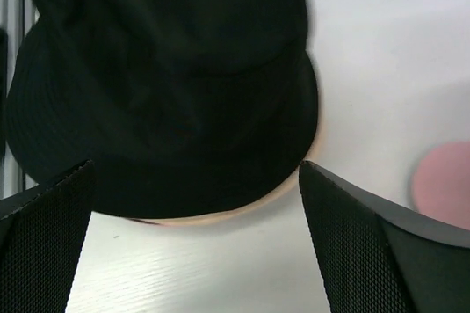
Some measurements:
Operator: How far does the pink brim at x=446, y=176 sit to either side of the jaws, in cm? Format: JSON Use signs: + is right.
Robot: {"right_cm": 27.8}
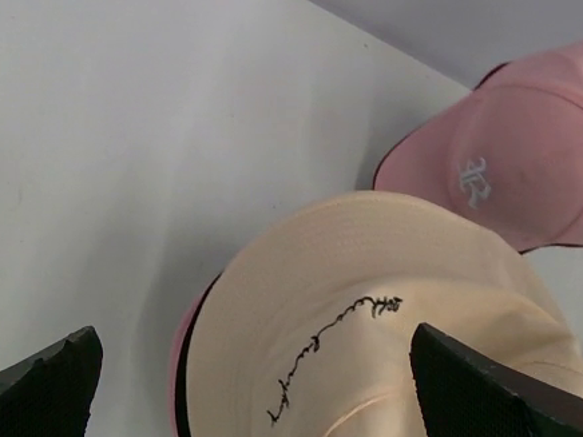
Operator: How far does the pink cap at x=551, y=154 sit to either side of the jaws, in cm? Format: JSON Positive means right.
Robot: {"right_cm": 23.2}
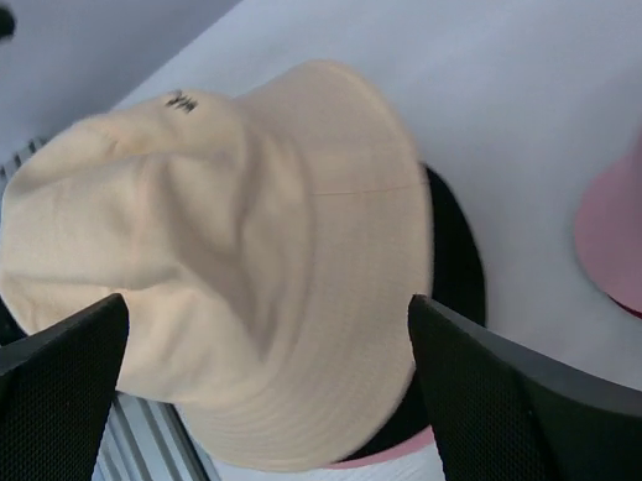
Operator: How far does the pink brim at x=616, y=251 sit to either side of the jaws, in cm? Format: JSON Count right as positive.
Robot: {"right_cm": 27.4}
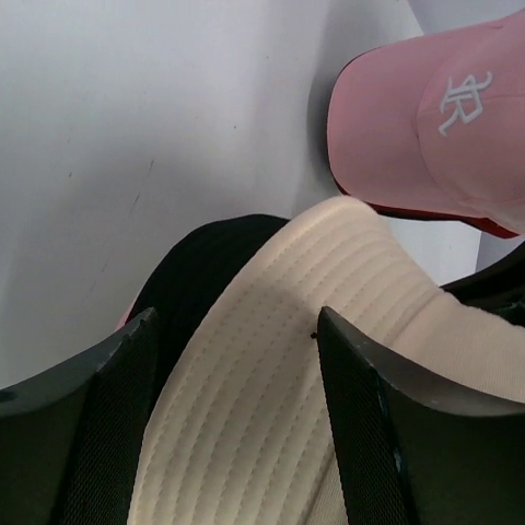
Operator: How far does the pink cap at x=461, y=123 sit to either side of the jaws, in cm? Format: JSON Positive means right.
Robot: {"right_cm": 16.6}
